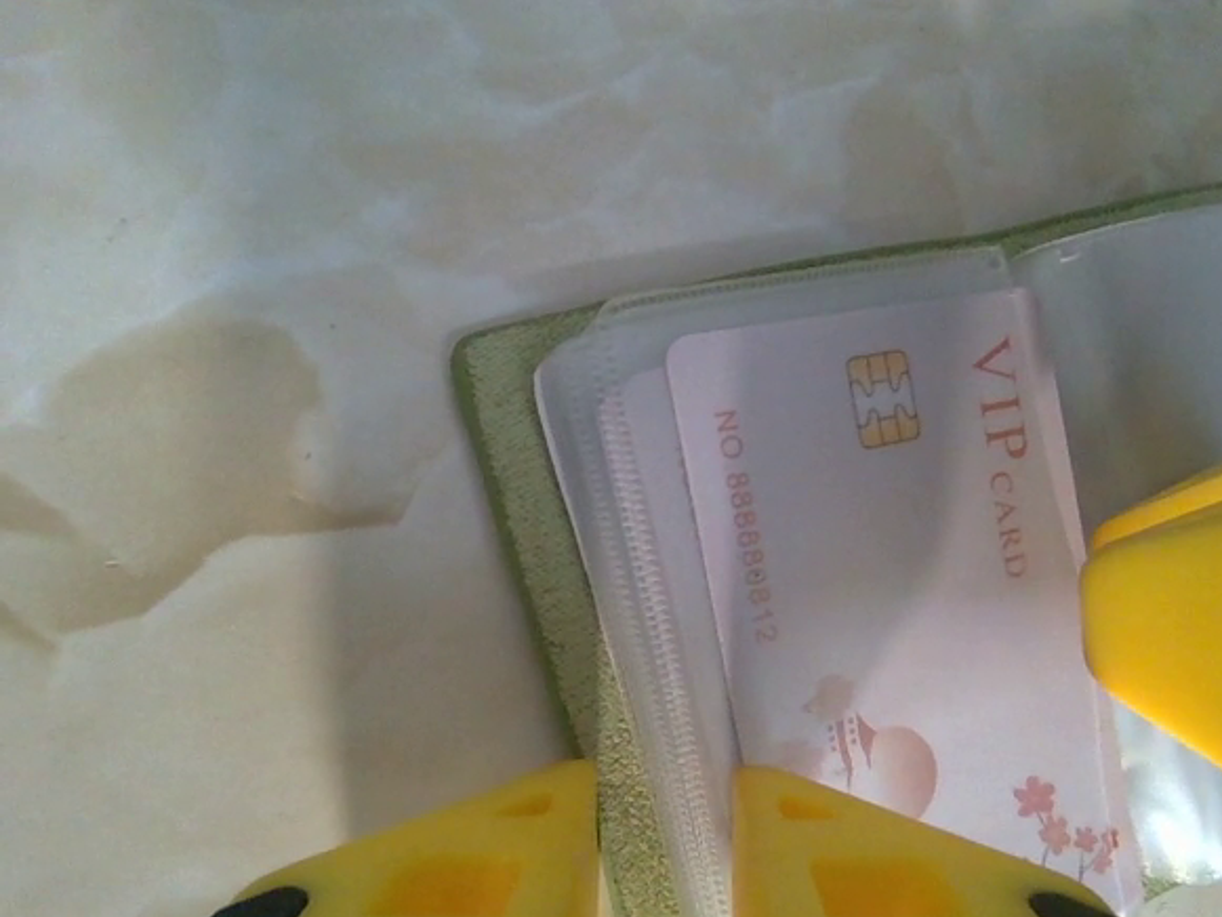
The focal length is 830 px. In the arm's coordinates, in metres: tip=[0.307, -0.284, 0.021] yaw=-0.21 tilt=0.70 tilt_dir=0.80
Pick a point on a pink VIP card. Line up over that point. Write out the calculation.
Pink VIP card: pixel (876, 451)
Spot straight below the gripper: (650, 798)
Offset right in the picture ~ 0.027 m
Offset up in the picture ~ 0.043 m
Picture right, in the arm's axes = (cos(yaw), sin(yaw)) = (cos(-0.21), sin(-0.21)) = (0.978, -0.208)
Picture up, in the arm's axes = (-sin(yaw), cos(yaw)) = (0.208, 0.978)
Move = offset right * picture right + offset up * picture up = 0.027 * (0.978, -0.208) + 0.043 * (0.208, 0.978) = (0.035, 0.036) m
Goal = tip + move = (0.307, -0.284) + (0.035, 0.036) = (0.342, -0.248) m
Length of the move = sqrt(0.035**2 + 0.036**2) = 0.050 m
Lined up before the move (within 0.02 m)? 0.050 >= 0.02, so no
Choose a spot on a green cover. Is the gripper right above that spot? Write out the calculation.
Green cover: pixel (493, 362)
Spot straight below the gripper: (650, 798)
Offset right in the picture ~ -0.020 m
Offset up in the picture ~ 0.051 m
Picture right, in the arm's axes = (cos(yaw), sin(yaw)) = (cos(-0.21), sin(-0.21)) = (0.978, -0.208)
Picture up, in the arm's axes = (-sin(yaw), cos(yaw)) = (0.208, 0.978)
Move = offset right * picture right + offset up * picture up = -0.020 * (0.978, -0.208) + 0.051 * (0.208, 0.978) = (-0.009, 0.054) m
Goal = tip + move = (0.307, -0.284) + (-0.009, 0.054) = (0.298, -0.230) m
Length of the move = sqrt((-0.009)**2 + 0.054**2) = 0.055 m
Lined up (within 0.02 m)? 0.055 >= 0.02, so no
